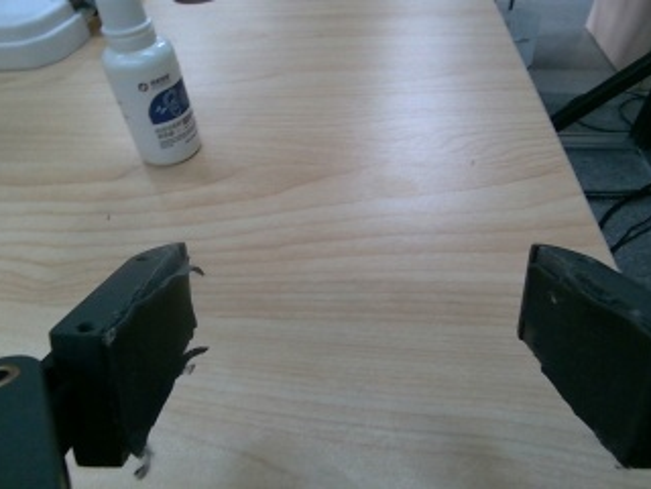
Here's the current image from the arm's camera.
Estimate the camera's range to the spot at pixel <47, 149>. (Unit: cm) Return JSON.
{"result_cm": 22.8}
Check: the spot at pixel <279, 345> nearer than 6 centimeters to camera? Return JSON.
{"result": false}
is the spot at pixel <515, 188> further away than 13 centimeters from cam
Return JSON.
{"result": true}
